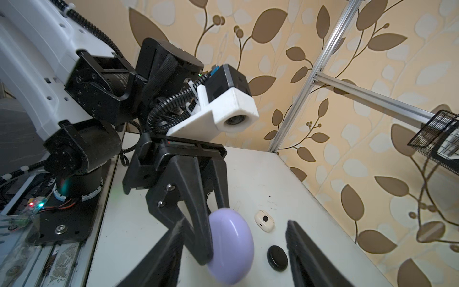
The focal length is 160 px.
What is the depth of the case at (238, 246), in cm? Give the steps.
Actual span ≈ 3.2 cm
Edge pixels: (213, 245), (254, 247)
Span in the image = sqrt((254 - 213)^2 + (247 - 245)^2) = 41 px
Distance = focal length * actual span / span in the image = 160 * 3.2 / 41 = 12.5 cm
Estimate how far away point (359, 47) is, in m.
0.651
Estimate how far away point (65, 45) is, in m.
0.191
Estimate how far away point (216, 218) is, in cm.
13.0
